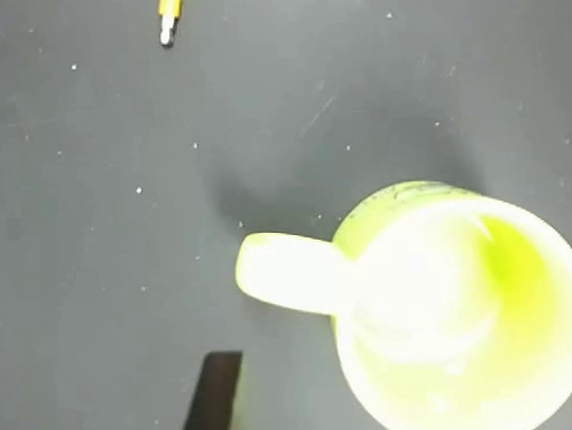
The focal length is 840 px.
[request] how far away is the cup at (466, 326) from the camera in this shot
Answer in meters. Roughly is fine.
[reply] 0.37 meters
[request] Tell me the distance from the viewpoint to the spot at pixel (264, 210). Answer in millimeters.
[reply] 369 millimeters
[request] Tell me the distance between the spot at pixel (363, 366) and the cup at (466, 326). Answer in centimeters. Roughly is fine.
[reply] 9 centimeters
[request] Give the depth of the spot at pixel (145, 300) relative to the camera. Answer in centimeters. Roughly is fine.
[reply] 37 centimeters
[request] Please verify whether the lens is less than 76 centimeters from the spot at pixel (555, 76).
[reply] yes
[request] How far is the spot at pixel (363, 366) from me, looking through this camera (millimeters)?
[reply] 289 millimeters
